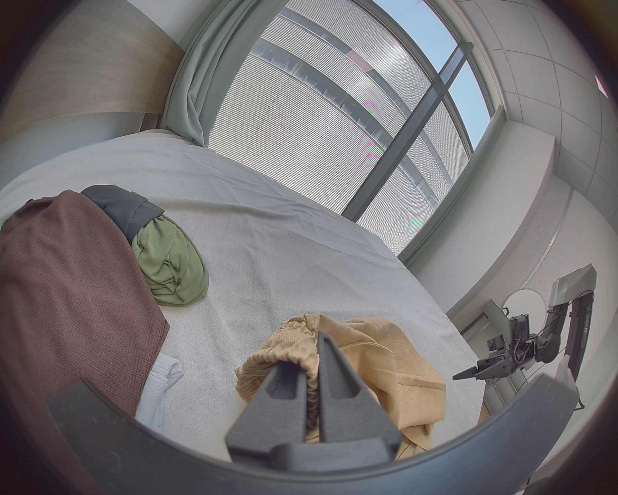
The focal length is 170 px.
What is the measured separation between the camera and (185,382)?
0.114m

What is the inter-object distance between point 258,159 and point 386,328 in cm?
116.3

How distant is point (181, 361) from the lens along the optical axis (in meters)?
0.127

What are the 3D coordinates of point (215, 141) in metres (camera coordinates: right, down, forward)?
(-0.578, -0.663, 0.850)

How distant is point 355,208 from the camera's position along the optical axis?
1.447 meters

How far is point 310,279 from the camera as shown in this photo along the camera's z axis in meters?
0.379

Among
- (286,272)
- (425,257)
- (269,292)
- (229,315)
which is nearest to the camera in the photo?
(229,315)

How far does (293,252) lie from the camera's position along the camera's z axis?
0.432m

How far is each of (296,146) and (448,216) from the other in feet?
6.119

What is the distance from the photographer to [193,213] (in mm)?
316

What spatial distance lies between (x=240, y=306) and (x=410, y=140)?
1652 millimetres

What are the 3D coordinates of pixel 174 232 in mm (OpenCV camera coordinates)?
(-200, -24, 208)

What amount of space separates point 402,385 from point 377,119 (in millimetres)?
1579

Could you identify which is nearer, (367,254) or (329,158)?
(367,254)

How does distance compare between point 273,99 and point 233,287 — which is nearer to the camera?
point 233,287

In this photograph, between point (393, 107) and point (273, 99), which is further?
point (393, 107)

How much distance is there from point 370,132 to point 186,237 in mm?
1460

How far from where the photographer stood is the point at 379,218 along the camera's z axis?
1559mm

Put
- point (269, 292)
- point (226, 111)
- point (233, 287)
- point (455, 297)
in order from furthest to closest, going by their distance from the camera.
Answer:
point (455, 297)
point (226, 111)
point (269, 292)
point (233, 287)

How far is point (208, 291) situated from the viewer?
214 mm

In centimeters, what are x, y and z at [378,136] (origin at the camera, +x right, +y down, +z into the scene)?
(58.1, -92.5, 117.2)

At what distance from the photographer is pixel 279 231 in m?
0.483

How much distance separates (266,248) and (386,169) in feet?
4.389
